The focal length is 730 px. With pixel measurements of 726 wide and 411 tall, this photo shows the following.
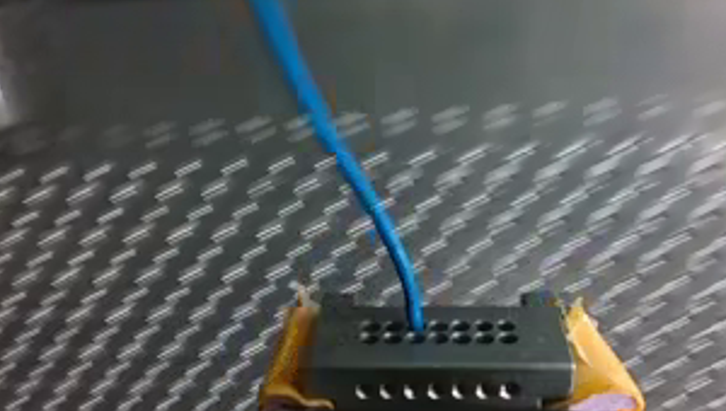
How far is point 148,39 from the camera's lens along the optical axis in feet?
0.97

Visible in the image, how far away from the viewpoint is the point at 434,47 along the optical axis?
27.8 centimetres

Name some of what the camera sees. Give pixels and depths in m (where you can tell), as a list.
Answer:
- blue cable (323, 126)
- black plug (431, 346): 0.114 m

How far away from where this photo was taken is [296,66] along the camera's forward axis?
0.29 metres

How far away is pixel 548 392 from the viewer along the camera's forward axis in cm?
10.9

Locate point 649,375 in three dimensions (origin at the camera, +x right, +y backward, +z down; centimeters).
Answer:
(12.8, -31.3, 7.6)

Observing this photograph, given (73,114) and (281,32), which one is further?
(73,114)

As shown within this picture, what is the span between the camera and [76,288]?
0.35 metres

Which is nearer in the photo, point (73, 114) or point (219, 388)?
point (73, 114)

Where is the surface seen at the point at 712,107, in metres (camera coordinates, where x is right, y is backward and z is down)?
(0.133, -0.269, -0.037)

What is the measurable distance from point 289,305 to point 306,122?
0.09 meters

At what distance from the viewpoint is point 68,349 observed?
36.0 centimetres

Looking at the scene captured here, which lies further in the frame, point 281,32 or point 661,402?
point 661,402

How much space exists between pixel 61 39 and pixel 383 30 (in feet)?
0.42

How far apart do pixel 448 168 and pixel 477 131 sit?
0.02m

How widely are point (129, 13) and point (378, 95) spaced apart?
10.1 cm

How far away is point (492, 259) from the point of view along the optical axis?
1.003ft

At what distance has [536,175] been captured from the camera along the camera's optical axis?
289 millimetres
